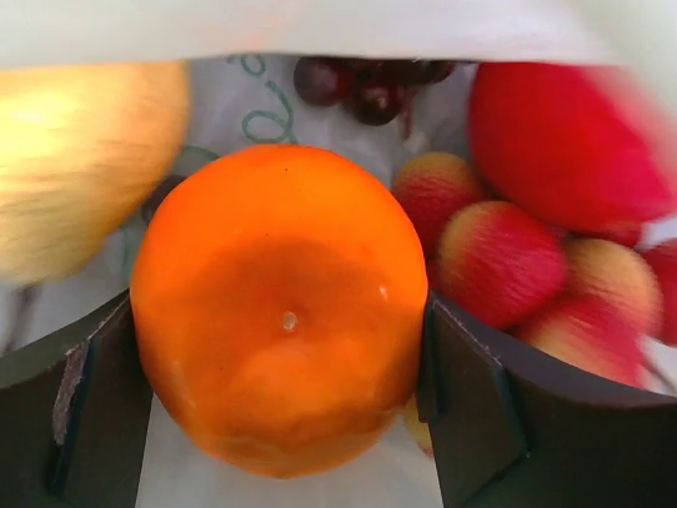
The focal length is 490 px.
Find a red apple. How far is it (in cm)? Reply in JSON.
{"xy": [575, 145], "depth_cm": 13.6}
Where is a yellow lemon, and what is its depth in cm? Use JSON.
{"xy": [36, 157], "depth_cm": 11.2}
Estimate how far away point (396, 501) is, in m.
0.192
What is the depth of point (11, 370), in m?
0.079
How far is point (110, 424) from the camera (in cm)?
9.8
